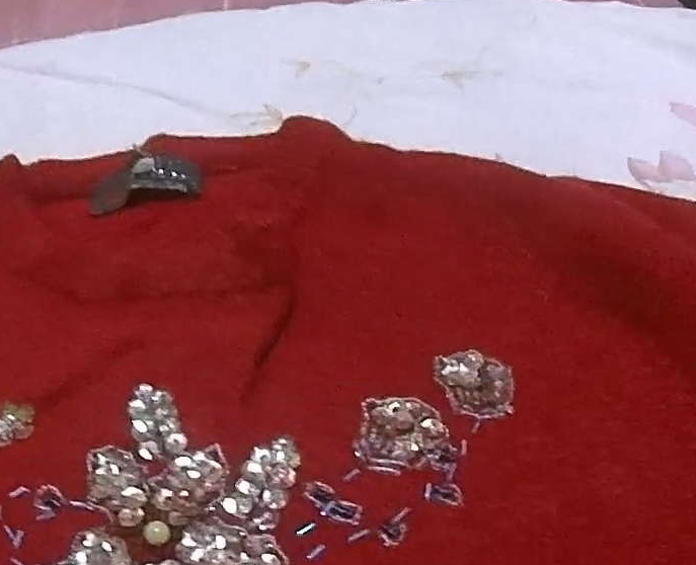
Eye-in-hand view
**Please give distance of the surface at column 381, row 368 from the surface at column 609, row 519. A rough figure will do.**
The vector from the surface at column 381, row 368 to the surface at column 609, row 519 has a length of 3 inches.

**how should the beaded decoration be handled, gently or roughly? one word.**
gently

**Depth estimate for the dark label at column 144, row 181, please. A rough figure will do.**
In this image, the depth of the dark label at column 144, row 181 is roughly 10 inches.

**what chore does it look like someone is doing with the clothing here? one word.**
folding

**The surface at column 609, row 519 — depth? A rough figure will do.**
The photo places the surface at column 609, row 519 at a depth of 7 inches.

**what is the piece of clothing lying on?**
it's lying on a white cloth with a floral pattern.

